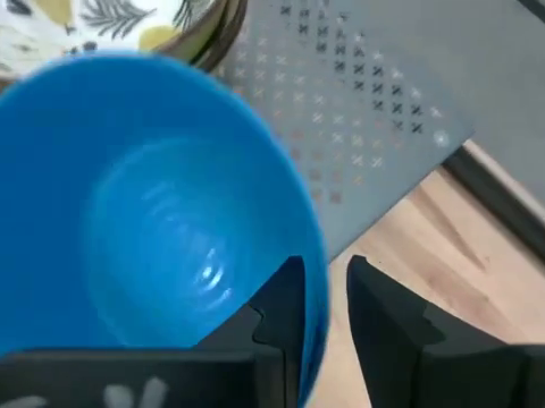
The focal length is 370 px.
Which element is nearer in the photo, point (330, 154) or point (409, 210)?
point (330, 154)

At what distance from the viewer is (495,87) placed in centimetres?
132.5

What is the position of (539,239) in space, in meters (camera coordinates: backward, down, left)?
(-0.329, 0.033, -0.249)

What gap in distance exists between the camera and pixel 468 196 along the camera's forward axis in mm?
344

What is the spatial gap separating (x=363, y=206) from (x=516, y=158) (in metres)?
1.355

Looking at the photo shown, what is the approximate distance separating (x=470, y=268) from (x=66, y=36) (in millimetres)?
342

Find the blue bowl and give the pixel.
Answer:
(119,215)

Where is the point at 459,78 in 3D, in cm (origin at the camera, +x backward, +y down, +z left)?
(-132.3, -46.2, -68.8)

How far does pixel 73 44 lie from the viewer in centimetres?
16.3

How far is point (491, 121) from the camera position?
128.9 centimetres

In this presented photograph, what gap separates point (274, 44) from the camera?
0.712ft

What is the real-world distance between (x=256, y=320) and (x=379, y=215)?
5.53 inches

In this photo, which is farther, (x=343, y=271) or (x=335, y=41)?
(x=343, y=271)

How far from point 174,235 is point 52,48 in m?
0.095

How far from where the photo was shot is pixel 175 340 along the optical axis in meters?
0.148

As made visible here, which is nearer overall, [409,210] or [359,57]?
[359,57]

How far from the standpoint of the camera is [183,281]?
0.492 feet

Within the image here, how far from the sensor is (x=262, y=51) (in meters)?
0.216
